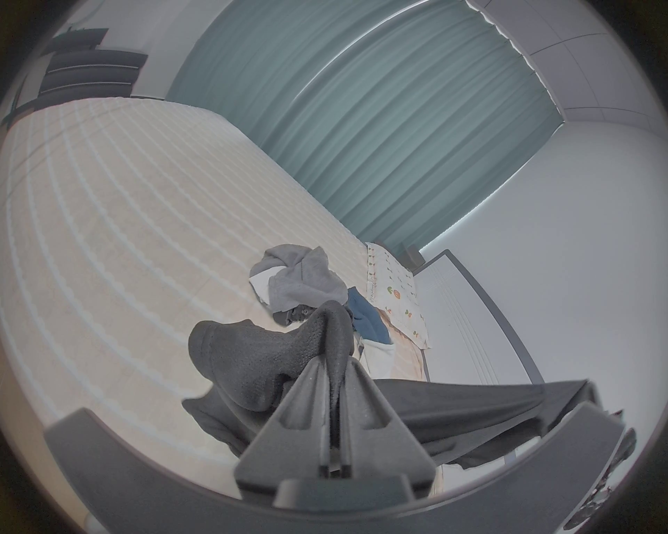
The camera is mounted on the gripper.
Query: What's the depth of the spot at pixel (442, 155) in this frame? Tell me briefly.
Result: Estimated at 118.4 centimetres.
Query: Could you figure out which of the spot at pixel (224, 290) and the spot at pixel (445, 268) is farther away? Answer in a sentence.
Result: The spot at pixel (445, 268) is deeper.
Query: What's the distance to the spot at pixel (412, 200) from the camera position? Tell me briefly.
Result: Somewhere near 142.6 centimetres.
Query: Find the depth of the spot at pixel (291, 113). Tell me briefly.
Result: Somewhere near 119.8 centimetres.
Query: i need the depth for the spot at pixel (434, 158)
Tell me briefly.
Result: 121.1 centimetres or so.
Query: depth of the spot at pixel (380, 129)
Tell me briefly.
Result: Estimated at 117.8 centimetres.
